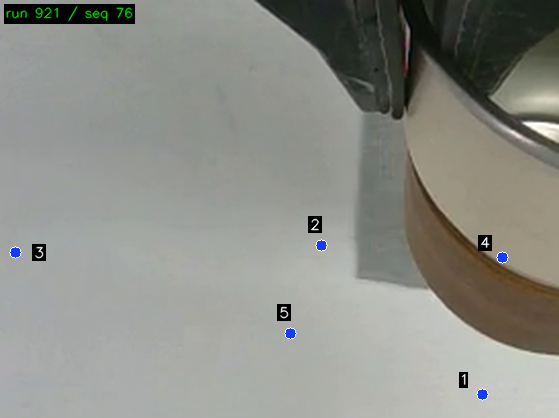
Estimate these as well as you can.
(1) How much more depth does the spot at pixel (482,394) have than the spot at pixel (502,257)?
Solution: The gap is 234 mm.
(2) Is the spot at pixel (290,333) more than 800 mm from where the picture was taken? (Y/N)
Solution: N.
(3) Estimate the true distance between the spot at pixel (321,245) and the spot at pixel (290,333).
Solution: That's roughly 44 mm.
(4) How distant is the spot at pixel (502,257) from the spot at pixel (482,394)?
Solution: Close to 254 mm.
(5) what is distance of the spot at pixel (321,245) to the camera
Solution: Depth: 382 mm.
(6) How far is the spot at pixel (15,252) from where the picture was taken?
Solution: Maybe 398 mm.
